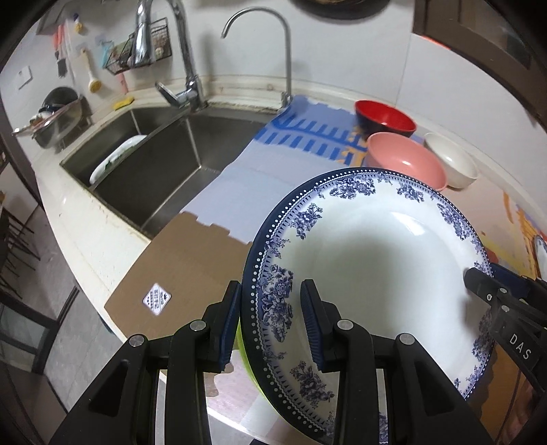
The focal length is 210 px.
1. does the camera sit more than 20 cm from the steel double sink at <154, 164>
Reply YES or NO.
YES
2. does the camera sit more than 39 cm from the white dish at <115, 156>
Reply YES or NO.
YES
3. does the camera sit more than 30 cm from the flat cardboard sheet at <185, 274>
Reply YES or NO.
NO
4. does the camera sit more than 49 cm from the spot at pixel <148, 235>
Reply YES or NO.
NO
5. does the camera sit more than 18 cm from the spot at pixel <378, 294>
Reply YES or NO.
NO
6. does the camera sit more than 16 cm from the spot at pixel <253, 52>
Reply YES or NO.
YES
